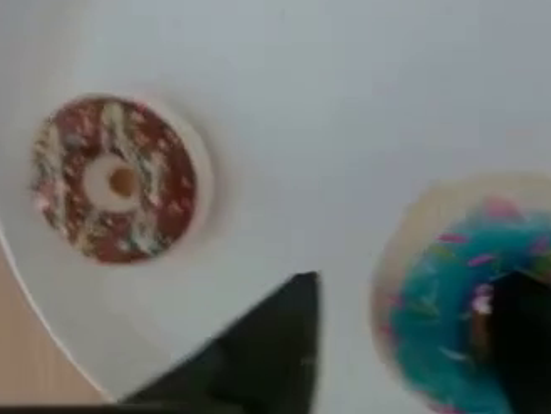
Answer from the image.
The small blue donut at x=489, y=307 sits 0.8 inches from the gripper's fingertips.
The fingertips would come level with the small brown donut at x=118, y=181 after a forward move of 1.5 inches.
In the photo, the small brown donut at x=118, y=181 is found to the left of the gripper.
